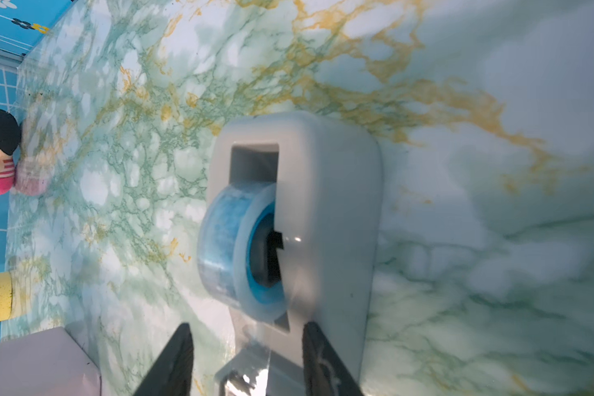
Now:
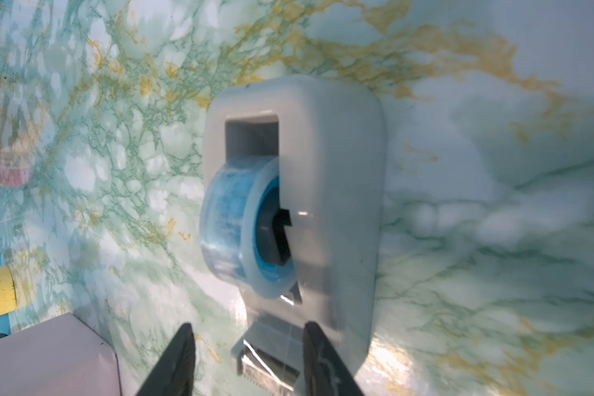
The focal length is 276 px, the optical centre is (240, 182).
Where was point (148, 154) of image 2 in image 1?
[160, 175]
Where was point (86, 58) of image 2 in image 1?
[116, 83]
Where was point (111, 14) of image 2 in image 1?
[144, 47]
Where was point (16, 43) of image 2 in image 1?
[57, 65]
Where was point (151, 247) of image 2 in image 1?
[151, 266]
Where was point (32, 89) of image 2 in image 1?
[63, 106]
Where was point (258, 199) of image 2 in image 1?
[253, 221]
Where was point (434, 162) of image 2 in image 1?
[428, 205]
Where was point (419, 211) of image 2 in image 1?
[412, 252]
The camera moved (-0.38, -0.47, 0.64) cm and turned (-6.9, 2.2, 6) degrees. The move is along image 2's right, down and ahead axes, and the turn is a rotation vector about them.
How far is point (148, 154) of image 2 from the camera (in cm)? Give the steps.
Match in image 1: (160, 175)
Lens distortion: small
With the camera's turn undone = (160, 175) rotated by (6.9, -2.2, -6) degrees = (146, 150)
Disparity in y = 150 - 154 = -4 px, too small to triangulate
Depth: about 21.1 cm
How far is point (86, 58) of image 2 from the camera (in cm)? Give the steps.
Match in image 1: (116, 83)
Lens distortion: small, but non-square pixels can throw off triangulation
Depth: about 25.9 cm
